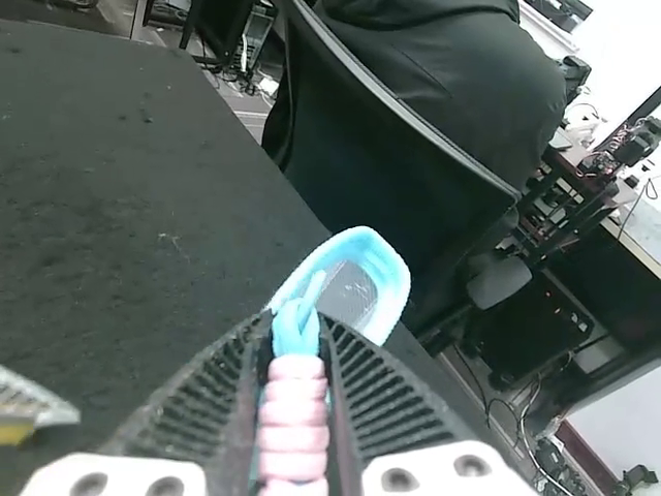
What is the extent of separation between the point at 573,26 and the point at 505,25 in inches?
51.84

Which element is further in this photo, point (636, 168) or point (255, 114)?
point (255, 114)

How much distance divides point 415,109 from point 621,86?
1.270m

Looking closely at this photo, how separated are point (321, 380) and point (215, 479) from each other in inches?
1.58

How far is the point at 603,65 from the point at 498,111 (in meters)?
1.257

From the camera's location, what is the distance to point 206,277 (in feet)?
1.315

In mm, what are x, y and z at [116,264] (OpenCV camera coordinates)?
(-176, 12, 365)

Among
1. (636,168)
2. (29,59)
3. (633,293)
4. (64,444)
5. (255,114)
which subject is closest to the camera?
(64,444)

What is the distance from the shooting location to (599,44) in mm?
1588

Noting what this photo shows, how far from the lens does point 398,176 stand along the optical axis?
64.8 cm

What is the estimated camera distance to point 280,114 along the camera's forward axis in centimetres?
88.1

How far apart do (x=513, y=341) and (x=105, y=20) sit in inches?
80.30

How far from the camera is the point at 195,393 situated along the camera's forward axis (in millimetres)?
94

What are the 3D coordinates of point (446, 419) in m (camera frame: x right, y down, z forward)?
(0.021, 0.033, 0.091)

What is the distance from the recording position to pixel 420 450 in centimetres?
8.3

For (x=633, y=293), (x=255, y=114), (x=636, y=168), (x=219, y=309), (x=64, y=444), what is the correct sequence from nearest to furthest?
(x=64, y=444) → (x=219, y=309) → (x=636, y=168) → (x=633, y=293) → (x=255, y=114)

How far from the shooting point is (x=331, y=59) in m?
0.596

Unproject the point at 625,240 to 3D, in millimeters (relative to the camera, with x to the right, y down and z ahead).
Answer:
(790, -22, 1301)

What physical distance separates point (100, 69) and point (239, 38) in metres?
1.620

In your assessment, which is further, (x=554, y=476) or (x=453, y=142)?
(x=554, y=476)

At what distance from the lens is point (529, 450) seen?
153.4 centimetres

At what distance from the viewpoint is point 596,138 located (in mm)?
1277

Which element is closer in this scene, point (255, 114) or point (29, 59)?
point (29, 59)
